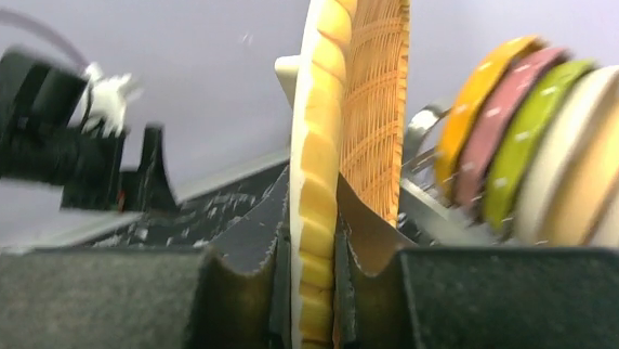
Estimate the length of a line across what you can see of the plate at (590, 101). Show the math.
Actual span ≈ 16.2 cm
Edges: (515, 234), (611, 66)
Span in pixels = √((611 − 515)² + (234 − 66)²) = 193 px
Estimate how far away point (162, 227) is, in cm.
75.1
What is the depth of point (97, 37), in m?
0.634
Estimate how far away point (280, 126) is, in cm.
102.9
